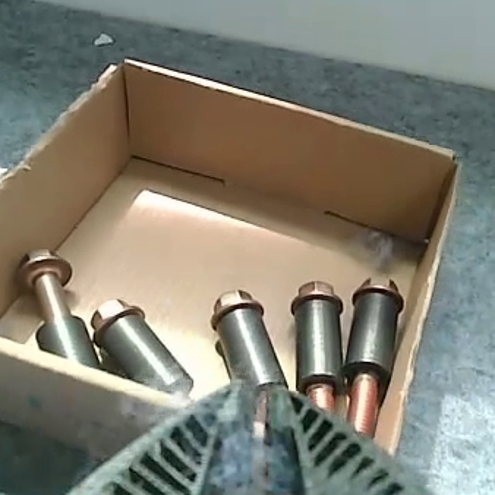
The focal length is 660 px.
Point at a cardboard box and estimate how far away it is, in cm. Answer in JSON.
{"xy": [182, 189], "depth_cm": 31.5}
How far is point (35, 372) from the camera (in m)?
0.19
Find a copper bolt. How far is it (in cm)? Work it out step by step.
Pixel: (43, 273)
Edge pixels: (19, 284), (65, 284)
Size in the image = 65 - 19 = 46 px
Actual size ~ 1.9 cm
Distance from the camera = focal length * actual size / size in the image = 660 * 1.9 / 46 = 27.3 cm
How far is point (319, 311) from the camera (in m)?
0.25
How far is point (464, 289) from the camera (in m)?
0.30
